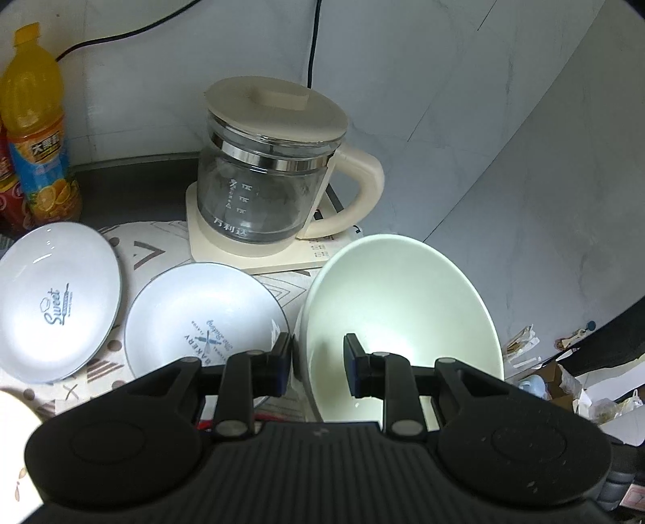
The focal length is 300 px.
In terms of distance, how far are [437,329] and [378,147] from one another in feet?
1.478

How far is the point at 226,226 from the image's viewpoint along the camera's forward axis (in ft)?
1.035

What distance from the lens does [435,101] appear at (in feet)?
1.607

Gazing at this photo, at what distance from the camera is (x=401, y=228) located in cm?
90.0

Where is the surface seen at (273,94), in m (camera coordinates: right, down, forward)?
(-0.043, -0.168, 0.252)

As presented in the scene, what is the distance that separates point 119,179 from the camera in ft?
1.145

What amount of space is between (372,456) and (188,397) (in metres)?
0.054

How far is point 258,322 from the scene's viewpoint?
32.8cm

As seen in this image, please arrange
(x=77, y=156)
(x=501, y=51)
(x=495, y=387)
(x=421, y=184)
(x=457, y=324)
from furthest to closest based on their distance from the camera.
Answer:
(x=421, y=184), (x=501, y=51), (x=77, y=156), (x=457, y=324), (x=495, y=387)

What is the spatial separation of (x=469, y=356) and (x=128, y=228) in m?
0.404

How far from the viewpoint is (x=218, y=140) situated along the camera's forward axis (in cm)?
24.9

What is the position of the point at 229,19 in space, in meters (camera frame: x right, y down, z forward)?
(-0.107, -0.296, 0.253)

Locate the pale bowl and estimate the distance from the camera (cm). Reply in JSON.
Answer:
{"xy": [403, 306], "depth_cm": 21.3}

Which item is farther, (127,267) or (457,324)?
(127,267)

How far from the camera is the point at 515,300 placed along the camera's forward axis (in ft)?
2.502

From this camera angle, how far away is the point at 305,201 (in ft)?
1.054

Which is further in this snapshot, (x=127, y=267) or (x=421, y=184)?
(x=421, y=184)

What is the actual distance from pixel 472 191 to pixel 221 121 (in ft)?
2.765
